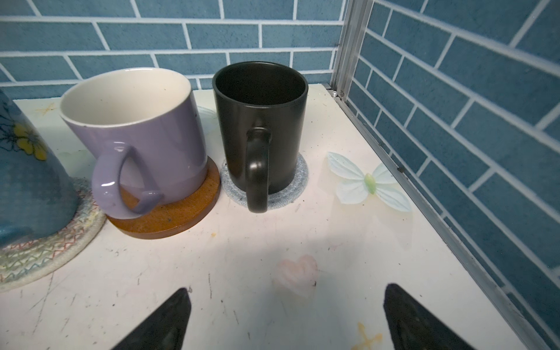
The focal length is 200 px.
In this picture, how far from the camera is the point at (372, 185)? About 24.6 cm
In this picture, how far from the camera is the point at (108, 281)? About 15.9 cm
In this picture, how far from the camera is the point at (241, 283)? About 16.4 cm
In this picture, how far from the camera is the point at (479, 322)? About 15.8 cm
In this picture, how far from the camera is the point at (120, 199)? About 12.5 cm
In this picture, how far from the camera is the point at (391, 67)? About 33.1 cm
